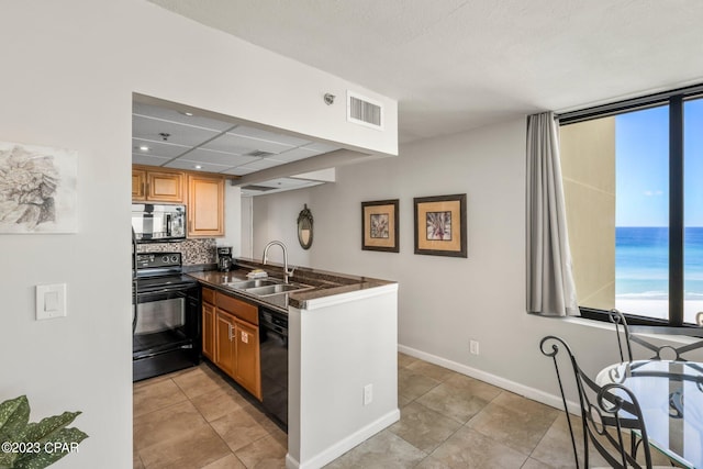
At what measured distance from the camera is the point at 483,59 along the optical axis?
1.97 metres

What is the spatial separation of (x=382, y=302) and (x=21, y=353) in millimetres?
1926

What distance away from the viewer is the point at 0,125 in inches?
45.6

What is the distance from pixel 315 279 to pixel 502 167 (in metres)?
2.04

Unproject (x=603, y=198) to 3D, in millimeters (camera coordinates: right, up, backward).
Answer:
(2099, 302, -2789)

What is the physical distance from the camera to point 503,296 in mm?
3133

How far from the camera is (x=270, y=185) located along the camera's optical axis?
4754 mm

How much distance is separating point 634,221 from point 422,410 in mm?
2236

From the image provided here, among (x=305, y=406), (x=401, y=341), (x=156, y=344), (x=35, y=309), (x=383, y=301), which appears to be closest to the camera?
(x=35, y=309)

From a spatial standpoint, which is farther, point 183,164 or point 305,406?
point 183,164

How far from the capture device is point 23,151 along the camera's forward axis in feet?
3.89

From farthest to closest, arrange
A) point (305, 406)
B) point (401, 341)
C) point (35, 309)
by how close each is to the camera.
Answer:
point (401, 341) > point (305, 406) > point (35, 309)

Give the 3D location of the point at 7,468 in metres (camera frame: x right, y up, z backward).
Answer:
(-0.86, -0.59, -0.84)

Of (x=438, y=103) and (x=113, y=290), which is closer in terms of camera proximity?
(x=113, y=290)

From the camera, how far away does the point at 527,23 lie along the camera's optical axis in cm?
162

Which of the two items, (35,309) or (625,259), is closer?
(35,309)

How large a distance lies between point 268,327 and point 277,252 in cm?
426

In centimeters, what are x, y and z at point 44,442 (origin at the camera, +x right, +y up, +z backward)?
(-89, -60, -97)

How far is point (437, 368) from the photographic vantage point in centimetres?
356

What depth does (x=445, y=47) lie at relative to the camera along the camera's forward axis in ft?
6.03

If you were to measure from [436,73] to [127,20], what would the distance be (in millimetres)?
1661

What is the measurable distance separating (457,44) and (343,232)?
10.7ft

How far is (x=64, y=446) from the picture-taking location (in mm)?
1046
